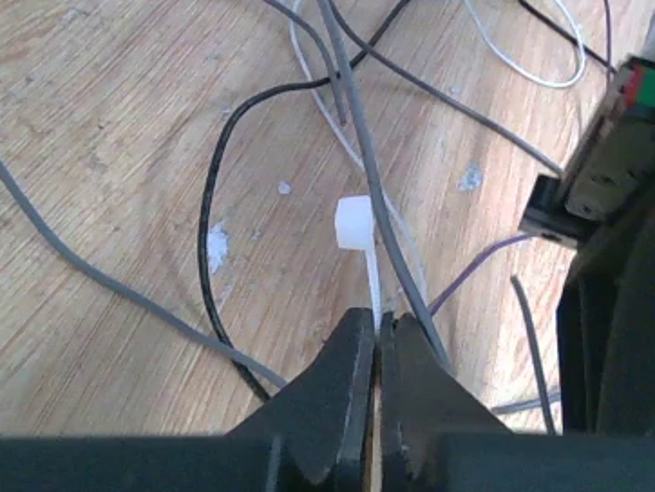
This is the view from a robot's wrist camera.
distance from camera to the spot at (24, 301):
8 in.
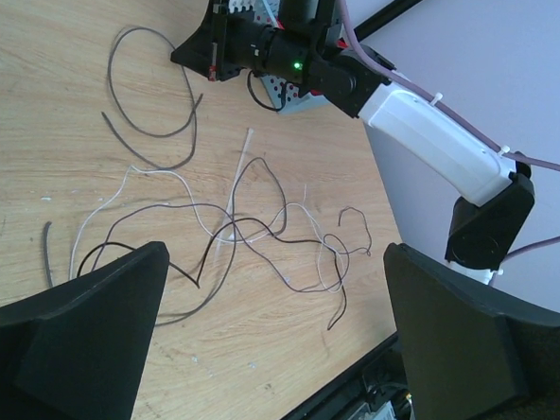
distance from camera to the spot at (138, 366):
5 in.
